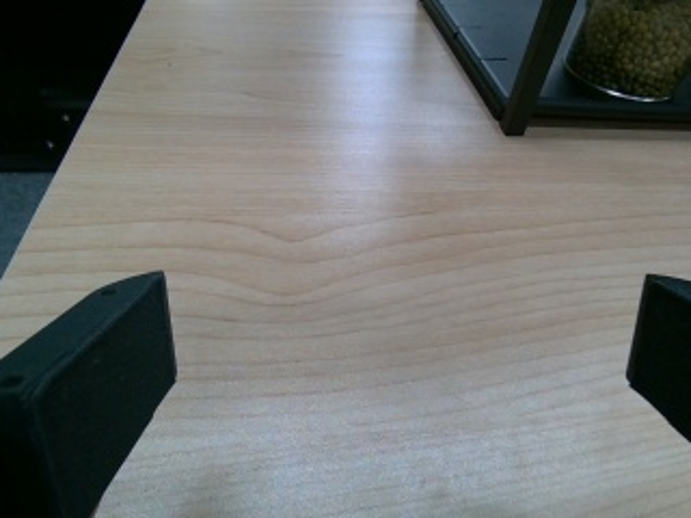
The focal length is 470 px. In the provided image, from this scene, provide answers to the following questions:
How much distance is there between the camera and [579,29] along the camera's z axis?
0.257m

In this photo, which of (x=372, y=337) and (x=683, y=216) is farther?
(x=683, y=216)

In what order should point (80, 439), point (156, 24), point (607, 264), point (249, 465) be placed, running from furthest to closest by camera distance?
point (156, 24)
point (607, 264)
point (249, 465)
point (80, 439)

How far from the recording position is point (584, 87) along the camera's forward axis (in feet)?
0.823

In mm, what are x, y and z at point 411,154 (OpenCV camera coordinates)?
(30, -48, 214)

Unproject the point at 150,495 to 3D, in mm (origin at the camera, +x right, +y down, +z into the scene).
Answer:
(-45, 55, 109)

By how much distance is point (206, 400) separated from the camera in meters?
0.126

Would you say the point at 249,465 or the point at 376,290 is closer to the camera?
the point at 249,465

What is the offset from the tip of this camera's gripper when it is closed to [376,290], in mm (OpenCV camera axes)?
(-2, 3, 43)

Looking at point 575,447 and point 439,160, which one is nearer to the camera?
point 575,447

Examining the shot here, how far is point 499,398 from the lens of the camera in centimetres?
13.2

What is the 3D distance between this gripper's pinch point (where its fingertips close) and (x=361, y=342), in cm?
3.4

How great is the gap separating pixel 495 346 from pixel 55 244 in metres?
0.149

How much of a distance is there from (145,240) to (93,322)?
0.336ft

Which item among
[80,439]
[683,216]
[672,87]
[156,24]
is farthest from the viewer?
[156,24]

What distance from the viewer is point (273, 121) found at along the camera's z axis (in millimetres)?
225

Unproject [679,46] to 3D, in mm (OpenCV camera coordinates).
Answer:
(168, -107, 230)

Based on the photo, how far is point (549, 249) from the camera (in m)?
0.176

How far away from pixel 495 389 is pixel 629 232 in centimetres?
10.2

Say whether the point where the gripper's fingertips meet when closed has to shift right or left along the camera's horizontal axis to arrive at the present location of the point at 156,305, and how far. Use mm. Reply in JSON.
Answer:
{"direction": "left", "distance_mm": 46}

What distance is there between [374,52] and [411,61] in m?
0.024

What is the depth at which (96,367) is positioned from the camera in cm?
6.6

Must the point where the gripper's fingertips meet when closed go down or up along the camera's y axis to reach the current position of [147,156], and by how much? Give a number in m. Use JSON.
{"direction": "up", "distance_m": 0.051}

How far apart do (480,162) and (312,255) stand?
3.83 inches

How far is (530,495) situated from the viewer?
11.4cm

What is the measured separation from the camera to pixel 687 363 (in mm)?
78

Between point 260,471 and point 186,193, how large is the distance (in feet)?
0.369
